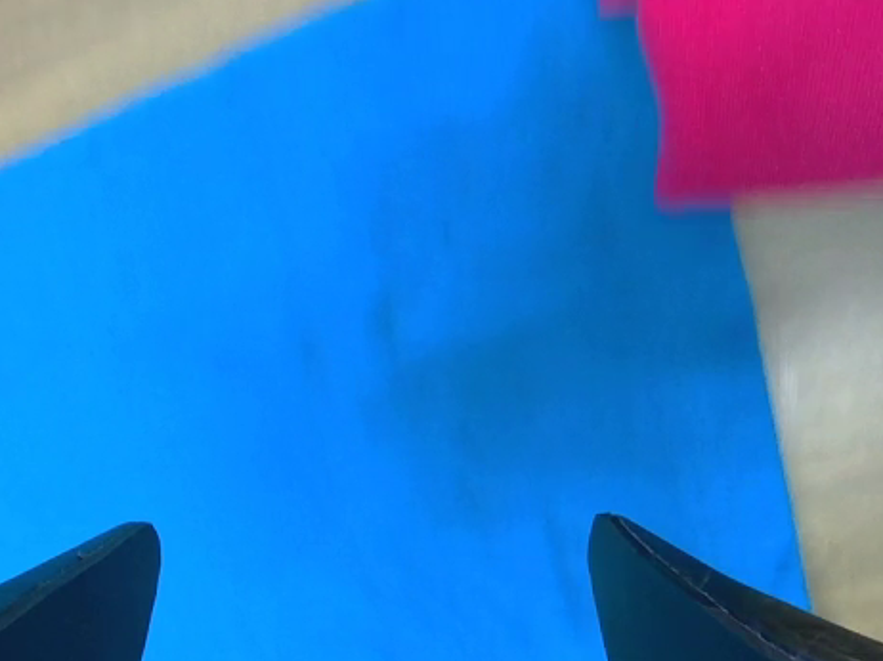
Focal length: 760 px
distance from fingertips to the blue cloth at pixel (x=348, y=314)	8.0 centimeters
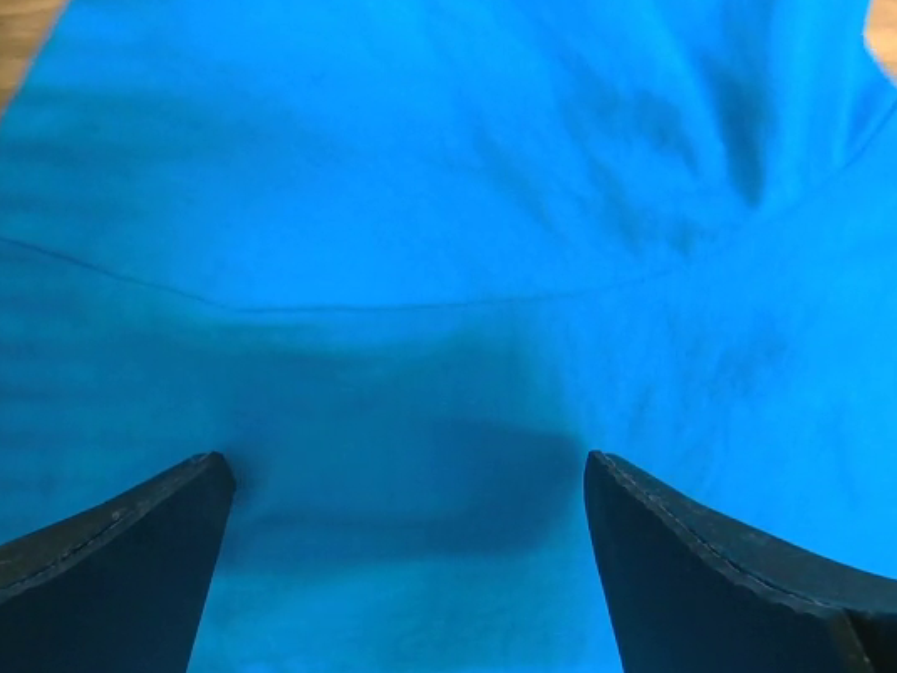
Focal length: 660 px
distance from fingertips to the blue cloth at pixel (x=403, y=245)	4.9 centimeters
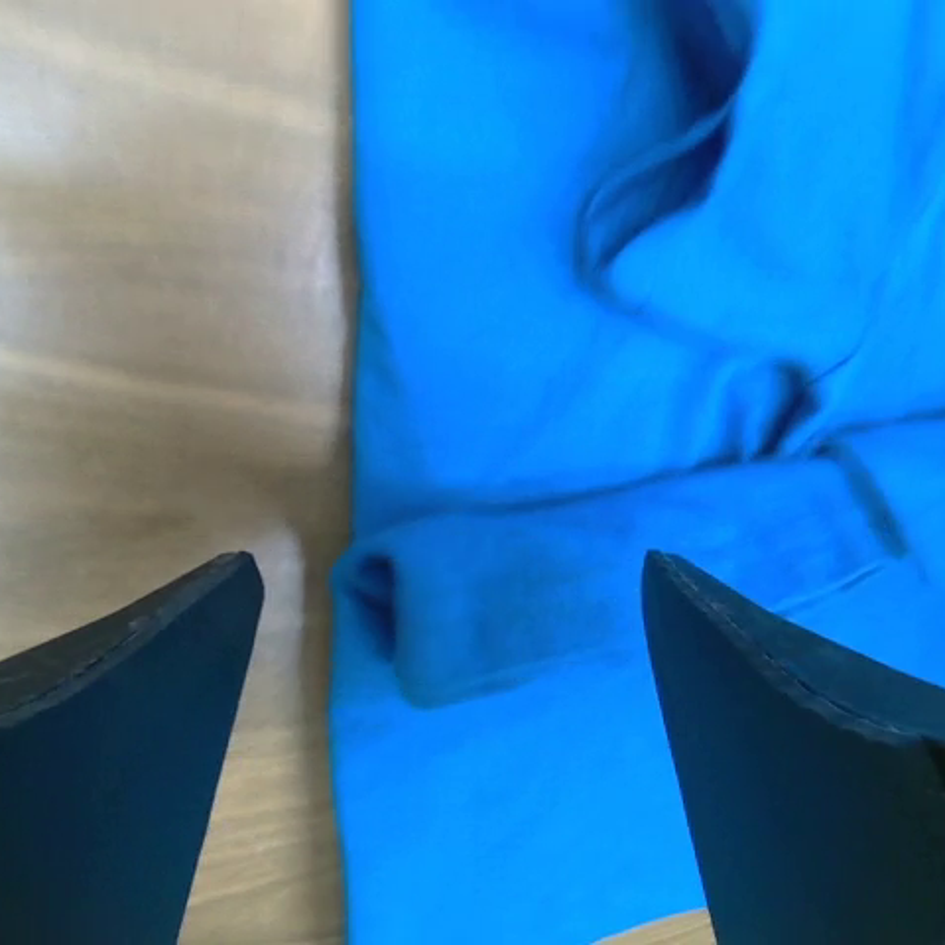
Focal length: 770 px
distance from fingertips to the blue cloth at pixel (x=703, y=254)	9.3 centimeters
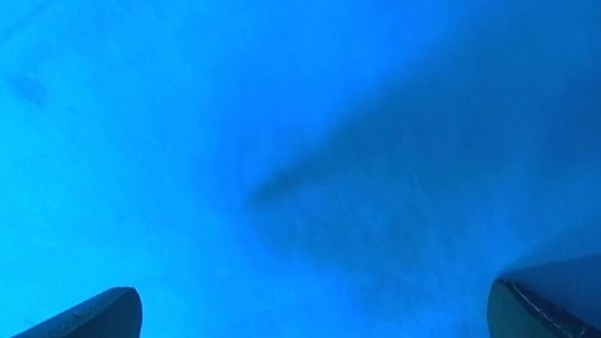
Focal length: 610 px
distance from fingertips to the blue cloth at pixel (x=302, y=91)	4.9 centimeters
